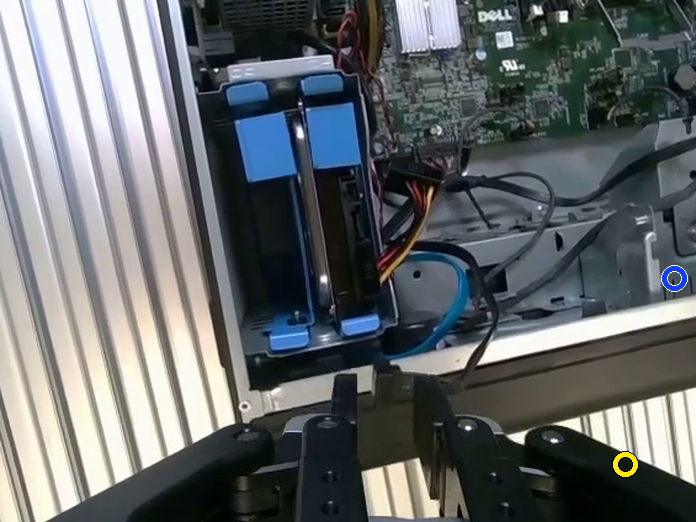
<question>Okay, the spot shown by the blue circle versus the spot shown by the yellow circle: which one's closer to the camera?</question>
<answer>The spot shown by the yellow circle.</answer>
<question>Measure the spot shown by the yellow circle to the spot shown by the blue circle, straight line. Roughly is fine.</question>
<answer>25 cm.</answer>
